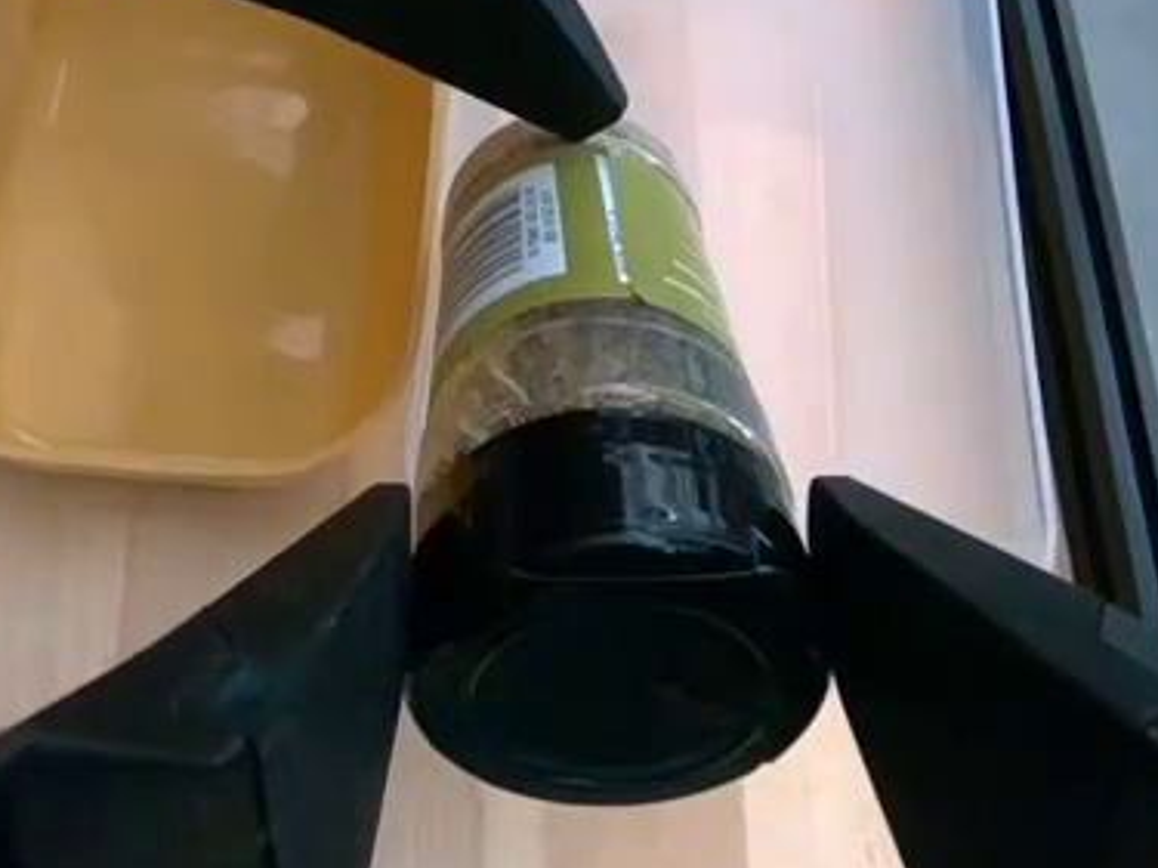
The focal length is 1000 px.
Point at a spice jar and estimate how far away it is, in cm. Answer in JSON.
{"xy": [622, 671], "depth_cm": 9.4}
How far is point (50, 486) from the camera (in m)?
0.221
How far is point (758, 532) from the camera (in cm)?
9.3
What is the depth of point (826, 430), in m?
0.264
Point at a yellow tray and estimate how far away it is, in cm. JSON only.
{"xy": [137, 316], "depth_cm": 23.5}
